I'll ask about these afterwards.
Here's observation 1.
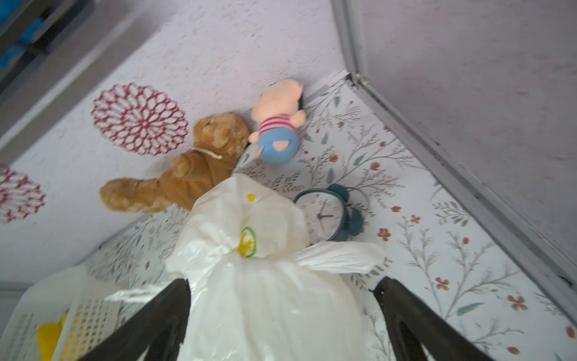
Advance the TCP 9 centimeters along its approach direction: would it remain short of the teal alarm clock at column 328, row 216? yes
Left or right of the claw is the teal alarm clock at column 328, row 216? right
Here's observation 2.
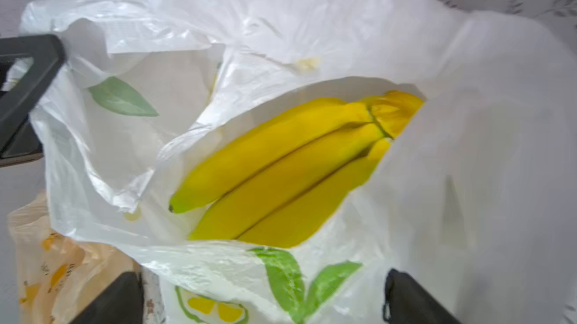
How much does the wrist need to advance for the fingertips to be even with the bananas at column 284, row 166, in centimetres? 11.6 centimeters
